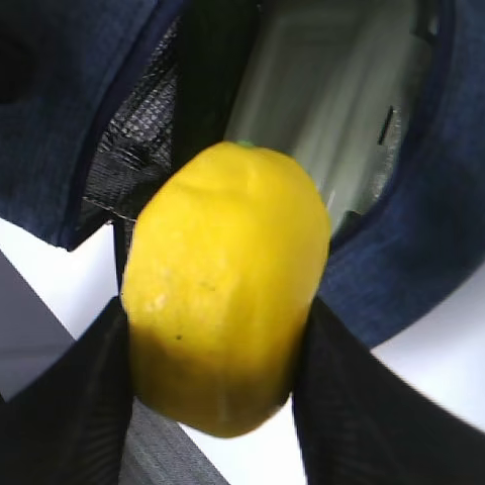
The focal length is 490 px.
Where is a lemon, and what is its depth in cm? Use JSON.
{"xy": [227, 260], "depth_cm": 10.0}
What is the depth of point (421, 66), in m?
0.216
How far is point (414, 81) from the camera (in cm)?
21.8
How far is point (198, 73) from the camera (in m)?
0.272
